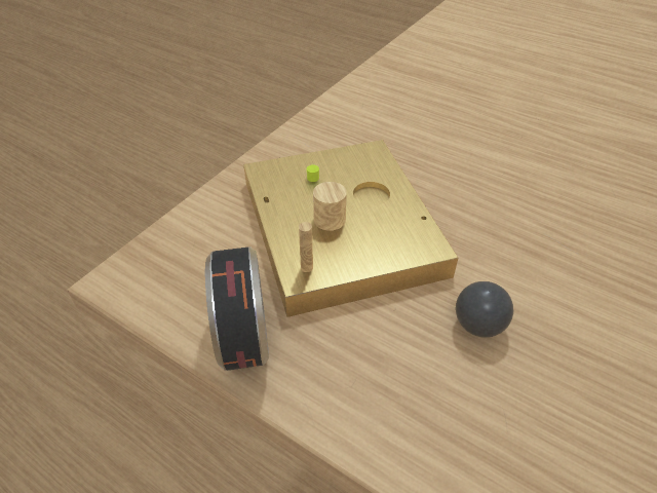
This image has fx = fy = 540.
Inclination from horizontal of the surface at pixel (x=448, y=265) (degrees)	89
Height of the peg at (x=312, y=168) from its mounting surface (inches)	0.4
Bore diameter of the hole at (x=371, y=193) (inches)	1.4
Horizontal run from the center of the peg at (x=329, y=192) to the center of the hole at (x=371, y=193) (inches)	2.1
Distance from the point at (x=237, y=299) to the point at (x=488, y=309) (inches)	7.1
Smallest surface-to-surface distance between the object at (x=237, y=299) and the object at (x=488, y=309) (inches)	5.7
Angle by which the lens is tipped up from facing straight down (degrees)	44
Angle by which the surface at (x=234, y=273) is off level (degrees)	7
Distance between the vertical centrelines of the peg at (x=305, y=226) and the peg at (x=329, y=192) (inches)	2.4
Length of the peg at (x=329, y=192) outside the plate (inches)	1.2
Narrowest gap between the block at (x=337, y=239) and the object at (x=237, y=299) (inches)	0.6
